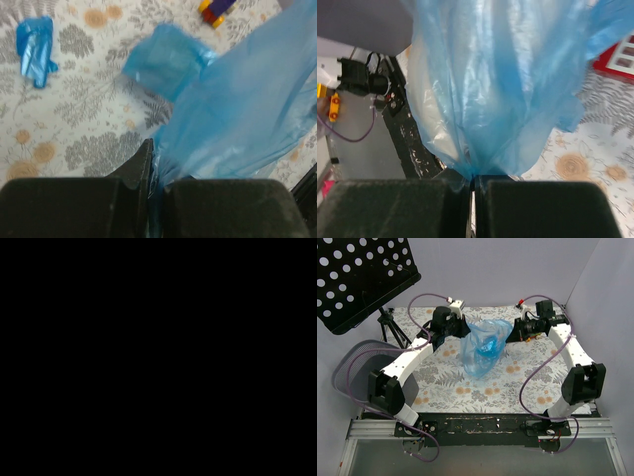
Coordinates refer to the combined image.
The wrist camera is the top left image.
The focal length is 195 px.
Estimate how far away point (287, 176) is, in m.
0.454
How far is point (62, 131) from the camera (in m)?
0.310
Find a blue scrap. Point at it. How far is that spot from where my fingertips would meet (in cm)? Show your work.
Where the fingertips would meet: pixel (152, 144), depth ≈ 14.9 cm
Blue scrap: pixel (34, 54), depth ≈ 29.3 cm
Ahead = object depth - fingertip depth = 29.3 - 14.9 = 14.4 cm
Right of the fingertips ≈ -18.1 cm
Down from the fingertips ≈ -11.8 cm
Total distance = √(ahead² + right² + down²) = √(14.4² + (-18.1)² + (-11.8)²) = 26.0 cm
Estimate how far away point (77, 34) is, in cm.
34.1
